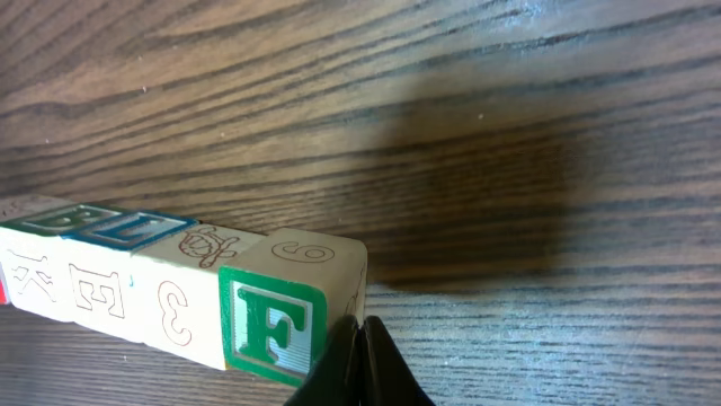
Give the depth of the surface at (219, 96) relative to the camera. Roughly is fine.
0.11 m or so.
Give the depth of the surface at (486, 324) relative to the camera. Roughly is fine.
0.10 m or so.
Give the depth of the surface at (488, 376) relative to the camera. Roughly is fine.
0.11 m or so.
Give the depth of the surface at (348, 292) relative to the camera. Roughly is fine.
0.09 m or so.
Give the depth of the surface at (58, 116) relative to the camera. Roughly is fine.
0.14 m or so.
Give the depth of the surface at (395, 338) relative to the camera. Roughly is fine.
0.11 m or so.
